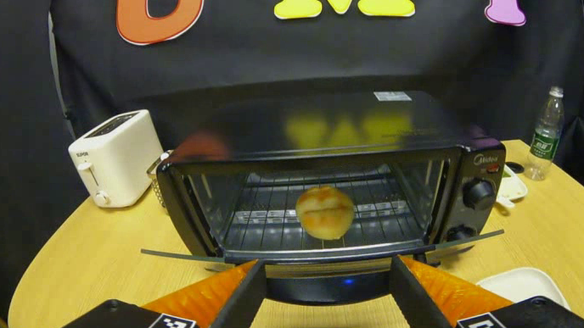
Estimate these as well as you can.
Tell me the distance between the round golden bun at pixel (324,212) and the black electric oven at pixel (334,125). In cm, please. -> Just about 10.5 cm.
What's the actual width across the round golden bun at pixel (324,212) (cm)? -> Around 6.7 cm, I'd say.
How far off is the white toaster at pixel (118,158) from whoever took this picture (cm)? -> Somewhere near 36.7 cm.
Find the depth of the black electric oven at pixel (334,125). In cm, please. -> Roughly 26.5 cm from the viewpoint.
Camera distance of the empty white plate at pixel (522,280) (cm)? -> Around 23.9 cm.
